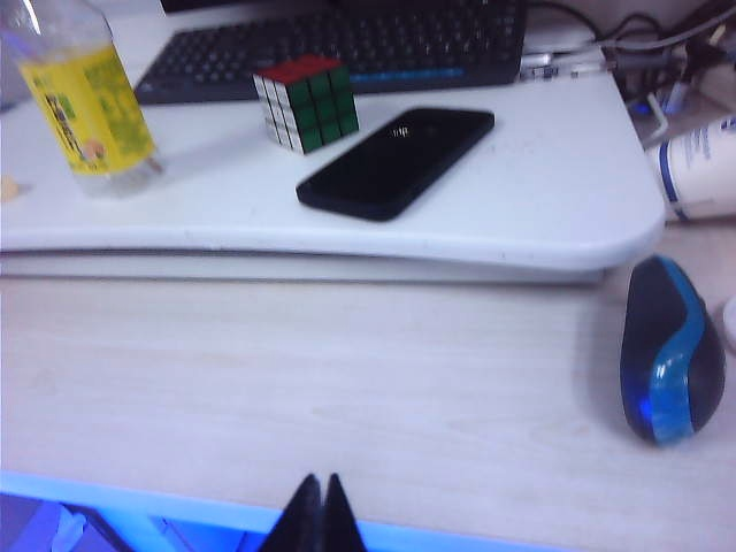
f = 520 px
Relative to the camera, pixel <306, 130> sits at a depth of 423 millimetres.
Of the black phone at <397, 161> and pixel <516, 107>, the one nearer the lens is the black phone at <397, 161>.
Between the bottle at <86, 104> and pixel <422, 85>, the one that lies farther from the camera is pixel <422, 85>.
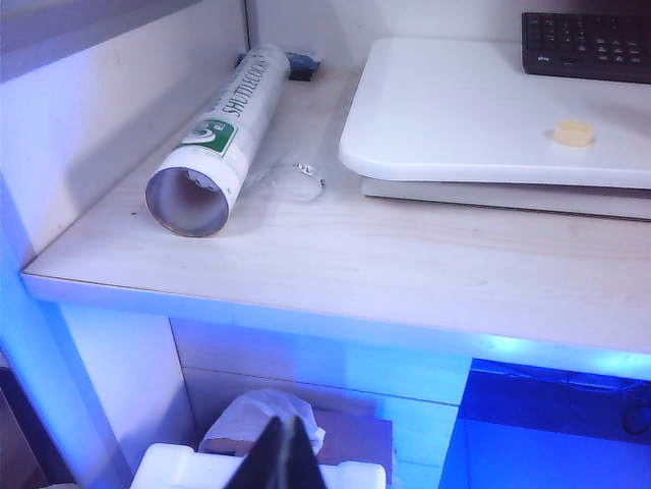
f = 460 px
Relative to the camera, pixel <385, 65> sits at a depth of 638 millimetres.
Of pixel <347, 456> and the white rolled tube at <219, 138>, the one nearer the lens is the white rolled tube at <219, 138>.
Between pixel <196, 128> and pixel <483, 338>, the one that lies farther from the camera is pixel <196, 128>.
